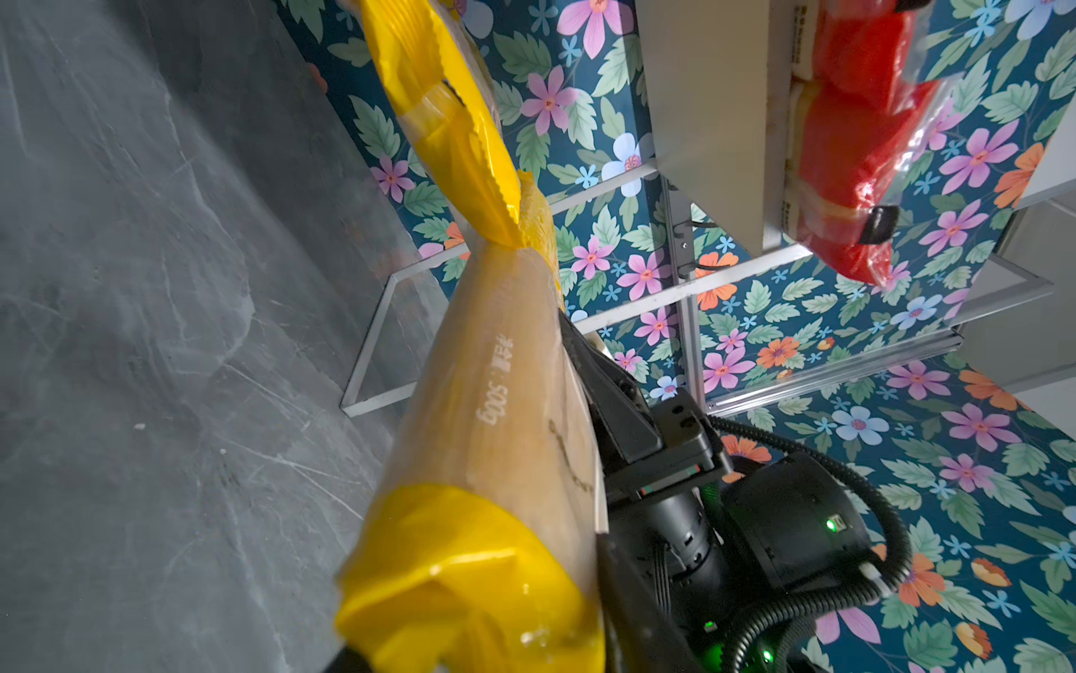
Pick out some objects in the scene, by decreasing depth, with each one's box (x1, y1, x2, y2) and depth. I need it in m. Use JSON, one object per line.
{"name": "red plastic bag", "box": [796, 223, 892, 285], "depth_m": 0.180}
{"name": "red plastic bag", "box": [786, 81, 948, 245], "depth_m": 0.161}
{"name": "red plastic bag", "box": [792, 0, 931, 113], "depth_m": 0.136}

